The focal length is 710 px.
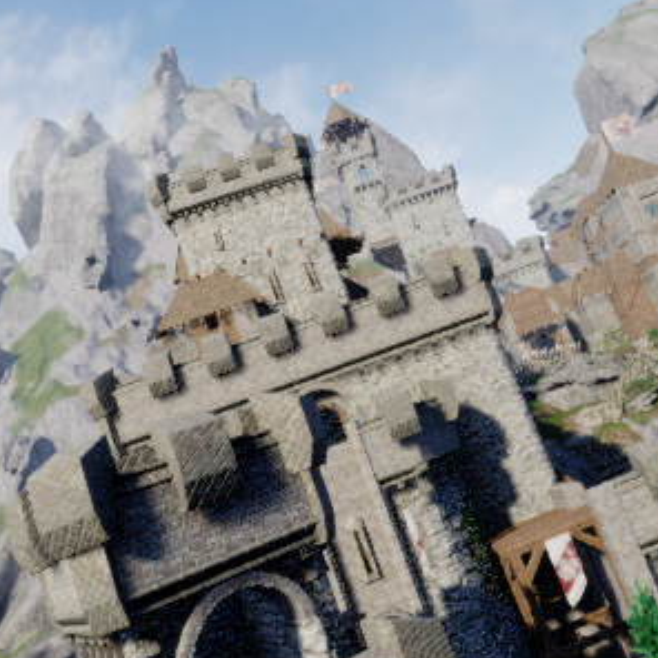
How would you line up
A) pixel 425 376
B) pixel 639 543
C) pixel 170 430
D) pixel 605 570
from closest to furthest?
pixel 170 430
pixel 639 543
pixel 605 570
pixel 425 376

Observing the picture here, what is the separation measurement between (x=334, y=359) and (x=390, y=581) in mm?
11071

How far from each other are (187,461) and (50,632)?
219ft

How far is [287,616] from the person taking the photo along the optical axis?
1789cm

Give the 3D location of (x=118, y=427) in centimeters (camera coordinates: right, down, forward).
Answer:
(-1022, 484, 3577)

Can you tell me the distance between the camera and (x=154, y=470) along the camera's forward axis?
1645 cm

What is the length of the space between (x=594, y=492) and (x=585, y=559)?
19.2 feet

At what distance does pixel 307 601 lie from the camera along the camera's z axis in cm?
1717

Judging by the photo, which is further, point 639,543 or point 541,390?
point 541,390

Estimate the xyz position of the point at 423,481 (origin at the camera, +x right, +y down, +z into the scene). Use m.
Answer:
(4.17, 6.64, 30.97)

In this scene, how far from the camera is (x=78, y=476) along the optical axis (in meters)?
15.2

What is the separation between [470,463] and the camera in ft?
116

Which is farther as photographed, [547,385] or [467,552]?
[547,385]

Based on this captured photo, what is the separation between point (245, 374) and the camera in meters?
36.1

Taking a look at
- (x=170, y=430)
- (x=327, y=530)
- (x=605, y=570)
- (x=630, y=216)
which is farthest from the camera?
(x=630, y=216)

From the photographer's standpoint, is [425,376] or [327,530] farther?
[425,376]

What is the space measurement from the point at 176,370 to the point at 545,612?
21.4 metres

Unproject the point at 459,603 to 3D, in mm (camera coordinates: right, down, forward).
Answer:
(5585, 11675, 30254)

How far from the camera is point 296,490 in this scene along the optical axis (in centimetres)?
1777

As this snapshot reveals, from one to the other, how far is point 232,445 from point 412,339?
20.0 metres

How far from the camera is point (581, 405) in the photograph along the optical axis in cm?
6660

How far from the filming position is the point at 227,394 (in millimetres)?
35923

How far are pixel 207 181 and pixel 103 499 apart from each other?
3856 cm
